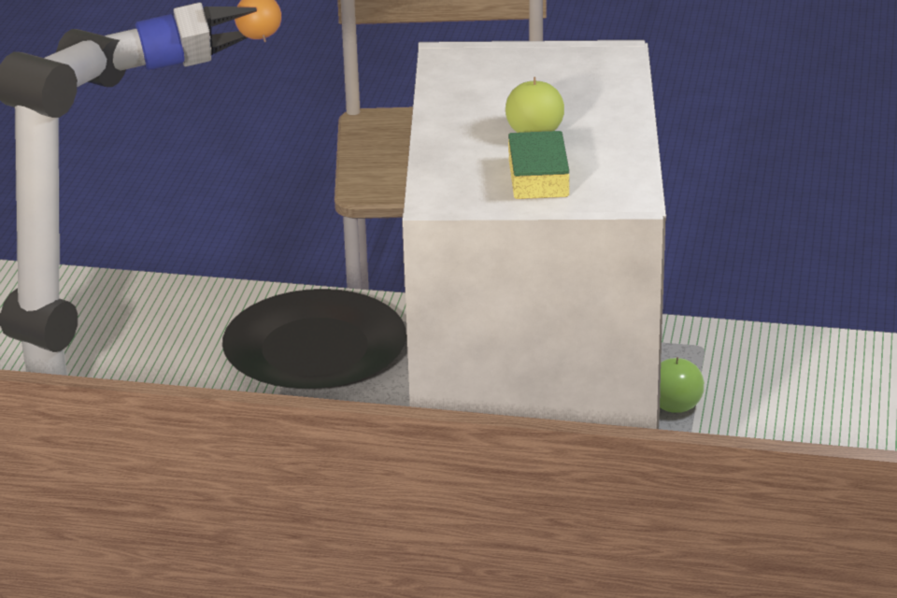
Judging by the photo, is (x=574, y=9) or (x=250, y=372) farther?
(x=574, y=9)

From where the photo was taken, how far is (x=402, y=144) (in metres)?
4.574

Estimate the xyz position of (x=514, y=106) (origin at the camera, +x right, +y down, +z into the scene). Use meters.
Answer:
(0.080, -0.234, 2.746)

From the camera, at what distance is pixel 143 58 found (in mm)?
3180

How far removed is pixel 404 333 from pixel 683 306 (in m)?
1.809

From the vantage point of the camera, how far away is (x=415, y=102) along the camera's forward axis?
2.868 metres

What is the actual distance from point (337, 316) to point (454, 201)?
627 mm

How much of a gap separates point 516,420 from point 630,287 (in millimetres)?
374

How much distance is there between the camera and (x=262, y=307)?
3.242 meters

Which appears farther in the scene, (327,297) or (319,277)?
(319,277)

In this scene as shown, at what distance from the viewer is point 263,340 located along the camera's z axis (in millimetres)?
3191

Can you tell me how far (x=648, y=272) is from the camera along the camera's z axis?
2640 mm

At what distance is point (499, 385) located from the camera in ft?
8.958

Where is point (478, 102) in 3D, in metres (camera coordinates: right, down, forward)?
(0.038, -0.249, 2.864)

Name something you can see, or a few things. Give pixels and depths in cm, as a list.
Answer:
- plate [314, 338]: 319.2 cm

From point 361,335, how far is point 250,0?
0.499 metres

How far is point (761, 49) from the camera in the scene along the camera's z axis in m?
5.958

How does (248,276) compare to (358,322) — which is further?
(248,276)
